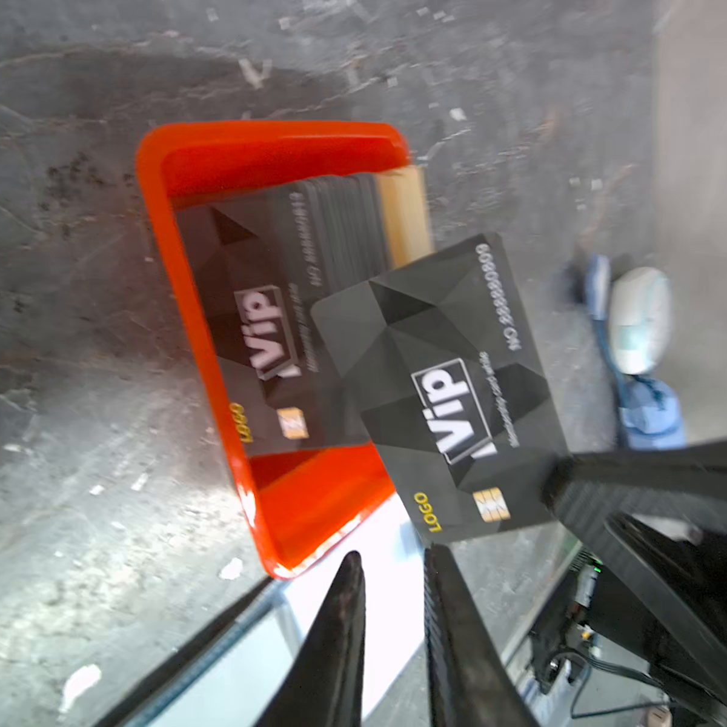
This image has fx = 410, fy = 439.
Taken left-right from the claw, the orange tray at 308,495 is located 0.034 meters left.
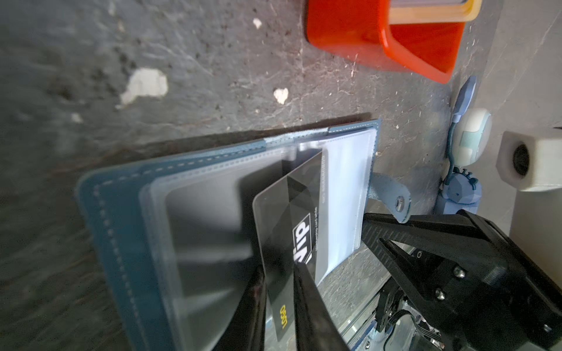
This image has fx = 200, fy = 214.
Taken left-right from the claw, the orange tray at 350,29 is located 0.026 meters right.
